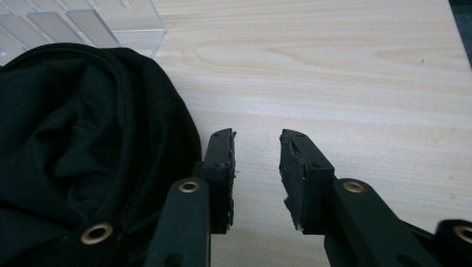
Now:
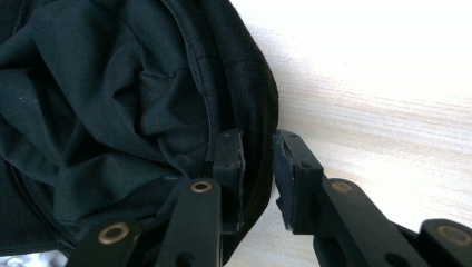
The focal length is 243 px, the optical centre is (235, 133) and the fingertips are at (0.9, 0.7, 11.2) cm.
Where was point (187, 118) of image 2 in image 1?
[107, 162]
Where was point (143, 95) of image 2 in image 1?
[69, 143]
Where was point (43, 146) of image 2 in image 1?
out of view
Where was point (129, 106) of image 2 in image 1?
[49, 146]
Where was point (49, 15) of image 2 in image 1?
[7, 76]
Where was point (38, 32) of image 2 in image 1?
out of view
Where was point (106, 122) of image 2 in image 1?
[17, 172]
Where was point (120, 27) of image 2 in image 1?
[72, 96]
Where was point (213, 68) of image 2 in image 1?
[137, 106]
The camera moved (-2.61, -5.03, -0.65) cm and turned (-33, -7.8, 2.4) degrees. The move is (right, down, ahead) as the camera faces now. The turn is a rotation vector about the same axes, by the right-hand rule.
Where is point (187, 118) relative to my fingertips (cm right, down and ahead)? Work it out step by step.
Match in image 1: (107, 162)
Lens distortion: small
Corrected for the turn = (107, 162) rotated by (33, 7.8, -2.4) degrees = (136, 21)
Shift in y = 21 − 118 = -97 px
Pixels from centre = 21 − 133 = -112 px
Depth = (focal length × move down − pixels from centre × move ahead) / shift = (243 × (-5.03) − (-112) × (-0.65)) / (-97) = (-1222.29 − 72.8) / (-97) = -1295.09 / (-97) = 13.4 cm
Right of the camera = (x − centre x) × depth / focal length = (187 − 235) × 13.4 / 243 = -2.6 cm
Down from the camera = (y − centre y) × depth / focal length = (118 − 133) × 13.4 / 243 = -0.8 cm
Offset = (right, down, depth) − fingertips = (-2.6, -0.8, 13.4) − (0.9, 0.7, 11.2) = (-3.5, -1.5, 2.2) cm
Between the fingers? no
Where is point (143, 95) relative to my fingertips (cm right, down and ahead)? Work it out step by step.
Match in image 1: (69, 143)
Lens distortion: small
Corrected for the turn = (69, 143) rotated by (33, 7.8, -2.4) degrees = (92, 2)
Shift in y = 2 − 95 = -93 px
Pixels from centre = 2 − 133 = -131 px
Depth = (focal length × move down − pixels from centre × move ahead) / shift = (243 × (-5.03) − (-131) × (-0.65)) / (-93) = (-1222.29 − 85.15) / (-93) = -1307.44 / (-93) = 14.1 cm
Right of the camera = (x − centre x) × depth / focal length = (143 − 235) × 14.1 / 243 = -5.3 cm
Down from the camera = (y − centre y) × depth / focal length = (95 − 133) × 14.1 / 243 = -2.2 cm
Offset = (right, down, depth) − fingertips = (-5.3, -2.2, 14.1) − (0.9, 0.7, 11.2) = (-6.2, -2.9, 2.9) cm
Between the fingers? no
